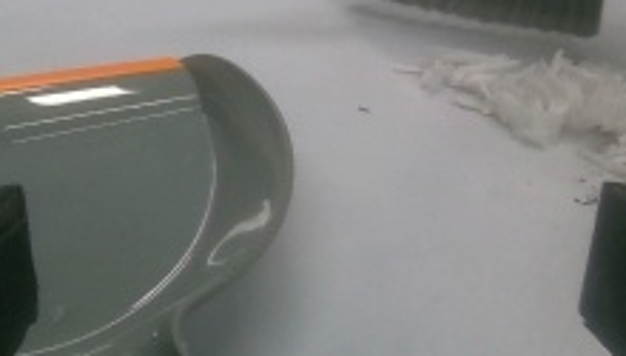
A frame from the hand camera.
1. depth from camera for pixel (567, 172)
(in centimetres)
27.6 cm.
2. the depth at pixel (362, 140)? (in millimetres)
261 mm.
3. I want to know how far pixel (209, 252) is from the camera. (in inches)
7.5 in.
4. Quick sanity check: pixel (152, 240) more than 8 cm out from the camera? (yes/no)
Yes.
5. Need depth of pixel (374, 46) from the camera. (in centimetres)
32.8 cm.
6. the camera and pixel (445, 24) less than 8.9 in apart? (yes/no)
No.
